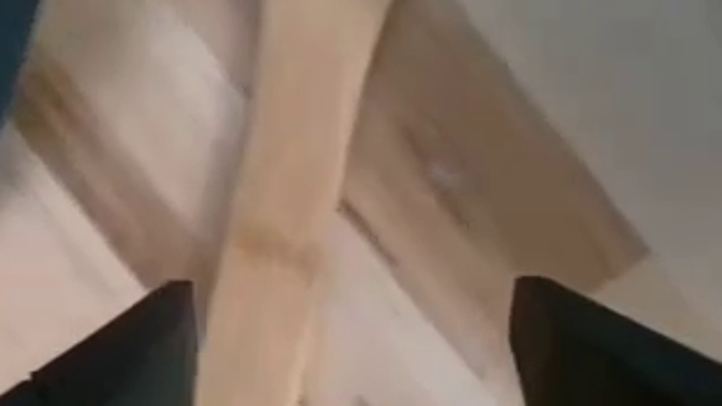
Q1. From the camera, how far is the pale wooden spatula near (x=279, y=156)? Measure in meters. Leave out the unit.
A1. 0.153

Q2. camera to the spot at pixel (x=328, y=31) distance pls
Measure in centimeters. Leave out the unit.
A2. 14.9

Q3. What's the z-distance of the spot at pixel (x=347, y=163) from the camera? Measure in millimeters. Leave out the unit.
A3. 153

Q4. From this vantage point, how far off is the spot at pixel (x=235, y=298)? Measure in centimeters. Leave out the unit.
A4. 15.8

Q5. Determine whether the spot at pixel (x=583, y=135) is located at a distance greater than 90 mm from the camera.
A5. yep

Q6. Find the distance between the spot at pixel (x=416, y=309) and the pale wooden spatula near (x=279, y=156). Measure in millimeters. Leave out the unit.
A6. 42

